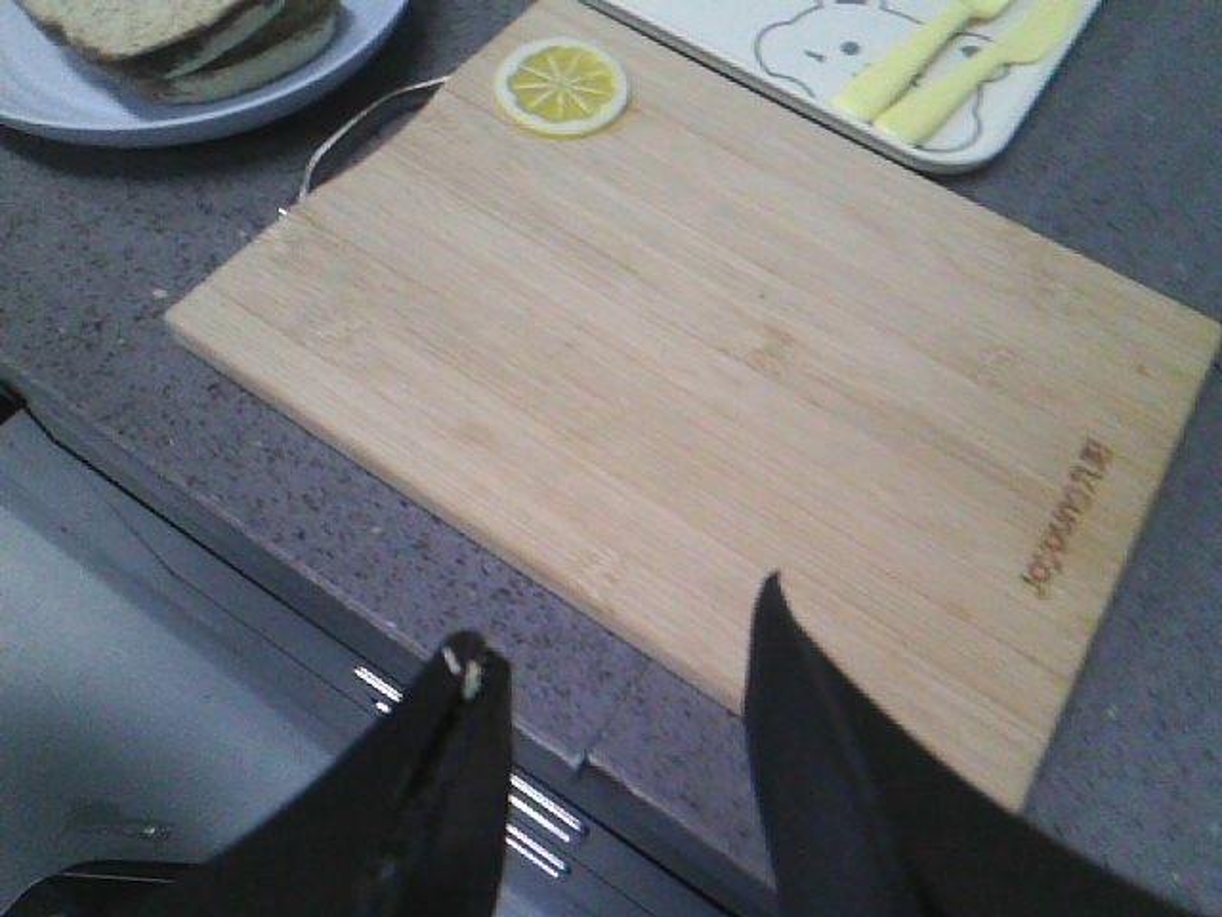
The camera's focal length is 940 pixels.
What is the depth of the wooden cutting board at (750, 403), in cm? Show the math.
True size: about 32.3 cm
Endpoints: (321, 189), (1112, 585)
Apparent size = sqrt((1112 - 321)^2 + (585 - 189)^2) = 885 px
Distance from the camera = focal length * true size / apparent size = 940 * 32.3 / 885 = 34.3 cm
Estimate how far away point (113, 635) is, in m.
1.04
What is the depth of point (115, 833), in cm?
94.6
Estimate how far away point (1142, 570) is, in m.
0.34
